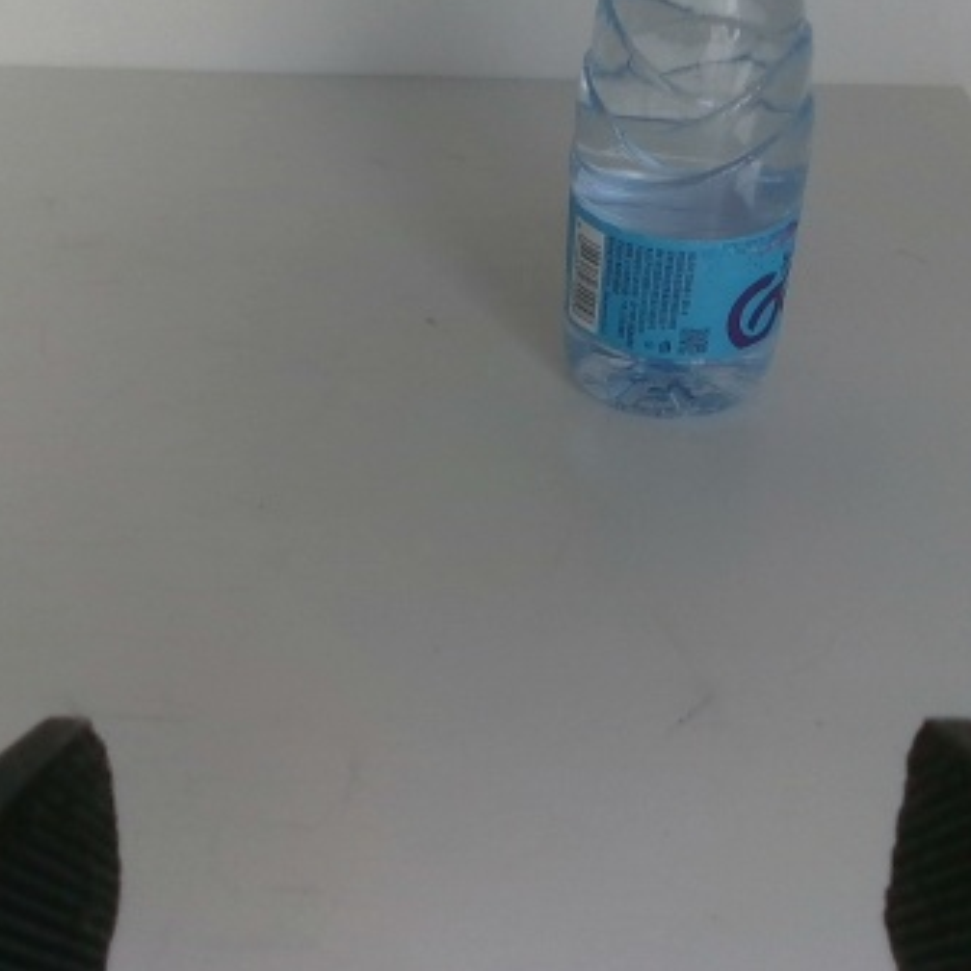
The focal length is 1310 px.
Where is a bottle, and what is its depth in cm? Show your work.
Pixel: (695, 105)
Edge pixels: (572, 164), (805, 182)
Size in the image = sqrt((805 - 572)**2 + (182 - 164)**2) = 234 px
Physical size ~ 6.3 cm
Distance = focal length * physical size / size in the image = 1310 * 6.3 / 234 = 35.3 cm
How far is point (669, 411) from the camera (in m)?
0.389
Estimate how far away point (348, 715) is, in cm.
30.5
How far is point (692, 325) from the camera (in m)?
0.364
